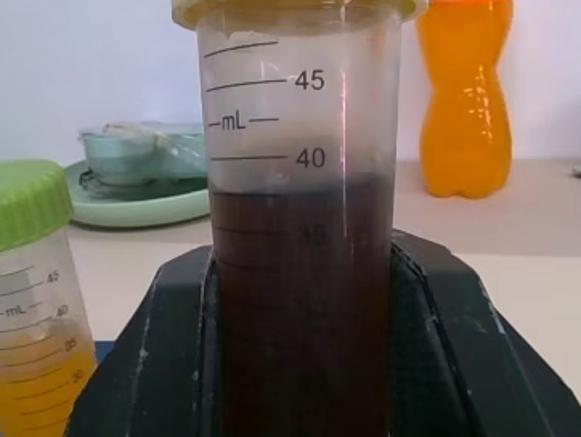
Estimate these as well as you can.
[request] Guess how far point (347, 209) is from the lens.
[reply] 7.9 centimetres
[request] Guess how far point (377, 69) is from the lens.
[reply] 7.9 centimetres
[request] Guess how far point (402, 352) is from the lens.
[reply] 8.2 centimetres
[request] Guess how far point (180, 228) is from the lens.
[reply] 44.0 centimetres
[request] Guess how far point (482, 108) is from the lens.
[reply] 42.5 centimetres
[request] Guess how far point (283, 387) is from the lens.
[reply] 8.2 centimetres
